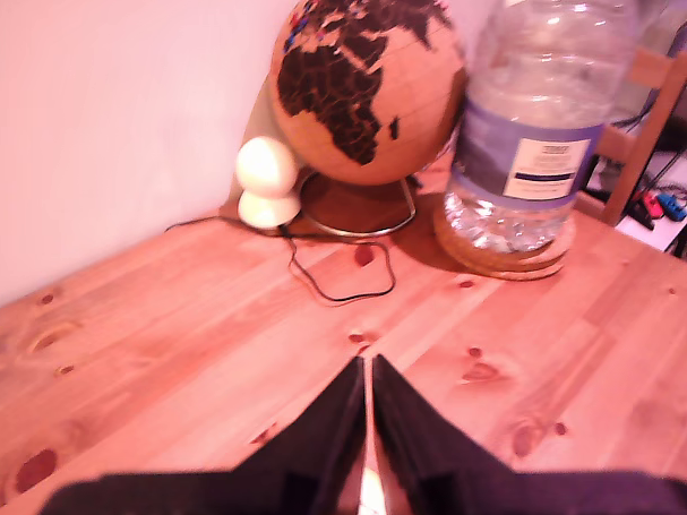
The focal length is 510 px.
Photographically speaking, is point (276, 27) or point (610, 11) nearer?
point (610, 11)

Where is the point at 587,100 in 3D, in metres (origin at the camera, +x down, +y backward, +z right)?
(-0.152, -0.493, 0.236)

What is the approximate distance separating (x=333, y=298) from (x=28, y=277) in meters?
0.345

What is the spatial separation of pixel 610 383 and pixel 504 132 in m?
0.285

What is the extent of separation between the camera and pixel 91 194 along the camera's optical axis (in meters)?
0.593

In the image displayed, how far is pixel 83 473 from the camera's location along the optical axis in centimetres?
44.1

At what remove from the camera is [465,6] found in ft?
2.843

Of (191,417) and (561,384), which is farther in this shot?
(561,384)

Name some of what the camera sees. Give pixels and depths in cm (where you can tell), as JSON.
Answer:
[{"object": "table", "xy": [151, 355], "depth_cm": 53.6}, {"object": "globe", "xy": [366, 77], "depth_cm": 54.2}, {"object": "large water bottle", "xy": [542, 118]}]

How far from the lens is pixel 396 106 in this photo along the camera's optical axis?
558mm

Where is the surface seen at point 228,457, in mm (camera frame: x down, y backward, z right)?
(178, -456, -102)

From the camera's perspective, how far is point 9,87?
1.581 ft

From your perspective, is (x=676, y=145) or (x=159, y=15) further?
(x=676, y=145)

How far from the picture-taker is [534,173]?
1.788 feet

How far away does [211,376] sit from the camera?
520mm

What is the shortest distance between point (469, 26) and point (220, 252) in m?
0.602

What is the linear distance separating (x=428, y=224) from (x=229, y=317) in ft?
1.023

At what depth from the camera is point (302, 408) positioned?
49.7cm
